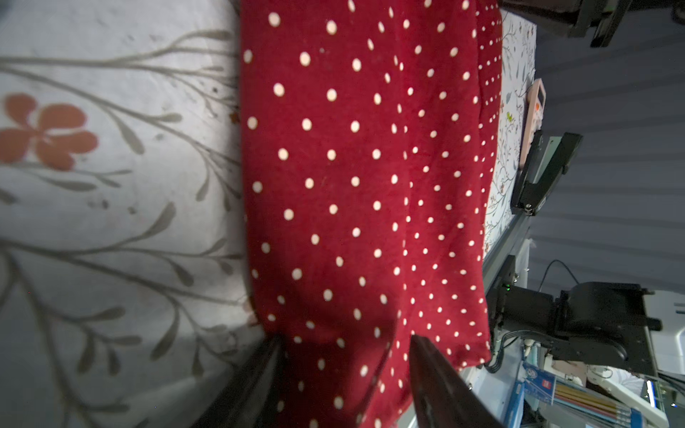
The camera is 8.0 centimeters above the tabletop.
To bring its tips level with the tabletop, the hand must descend 1.8 centimeters.
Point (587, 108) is 7.6 centimeters above the tabletop.
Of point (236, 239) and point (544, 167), point (544, 167) is higher.
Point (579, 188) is 7.6 centimeters above the tabletop.
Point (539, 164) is 2.7 centimeters above the tabletop.
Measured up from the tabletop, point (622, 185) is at 13.2 centimeters.
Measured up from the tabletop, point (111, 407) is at 0.0 centimeters.
